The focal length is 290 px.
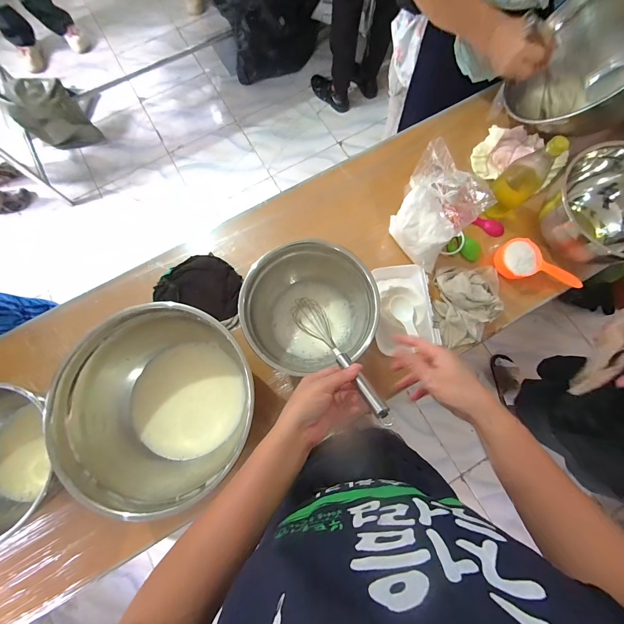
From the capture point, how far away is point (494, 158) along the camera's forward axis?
0.618 metres

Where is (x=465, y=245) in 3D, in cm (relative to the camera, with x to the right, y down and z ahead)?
(30.5, -13.2, 58.7)

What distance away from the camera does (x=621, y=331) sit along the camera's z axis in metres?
0.491

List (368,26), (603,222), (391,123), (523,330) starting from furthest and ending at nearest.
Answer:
(368,26), (523,330), (391,123), (603,222)

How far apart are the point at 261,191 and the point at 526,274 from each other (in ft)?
4.056

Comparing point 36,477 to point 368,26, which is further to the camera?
point 368,26

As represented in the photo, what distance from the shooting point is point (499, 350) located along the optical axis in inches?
47.79

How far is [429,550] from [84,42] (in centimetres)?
249.7

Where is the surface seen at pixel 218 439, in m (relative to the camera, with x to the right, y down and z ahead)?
(-0.158, 0.214, 0.496)

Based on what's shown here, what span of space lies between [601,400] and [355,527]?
2.414 ft

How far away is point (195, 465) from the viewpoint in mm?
475

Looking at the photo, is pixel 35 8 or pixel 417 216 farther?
pixel 35 8

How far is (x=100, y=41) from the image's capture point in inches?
63.48

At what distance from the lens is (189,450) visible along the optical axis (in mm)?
490

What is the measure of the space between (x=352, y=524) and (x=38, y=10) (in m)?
2.404

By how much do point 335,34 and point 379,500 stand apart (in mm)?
1668

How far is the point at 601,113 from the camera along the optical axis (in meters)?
0.528

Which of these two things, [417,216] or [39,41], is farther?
[39,41]

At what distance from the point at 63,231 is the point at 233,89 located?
1116mm

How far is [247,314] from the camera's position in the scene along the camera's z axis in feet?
1.528

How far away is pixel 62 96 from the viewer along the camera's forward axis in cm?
129.1

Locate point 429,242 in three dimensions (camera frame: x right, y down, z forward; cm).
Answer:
(20.4, -12.0, 51.0)

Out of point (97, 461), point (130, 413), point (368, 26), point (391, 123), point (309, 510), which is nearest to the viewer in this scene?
point (309, 510)
